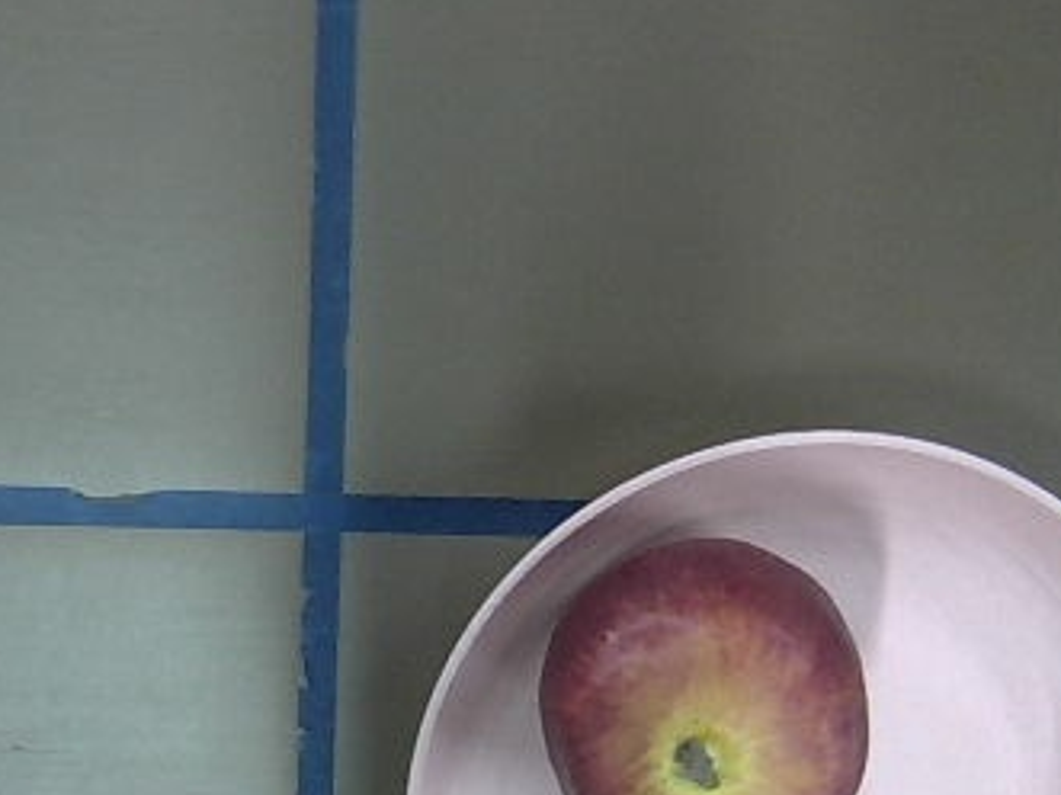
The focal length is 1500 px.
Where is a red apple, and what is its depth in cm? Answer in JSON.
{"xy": [706, 716], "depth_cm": 31.8}
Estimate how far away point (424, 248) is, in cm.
36.7
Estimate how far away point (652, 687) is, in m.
0.319
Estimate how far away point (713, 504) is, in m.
0.365
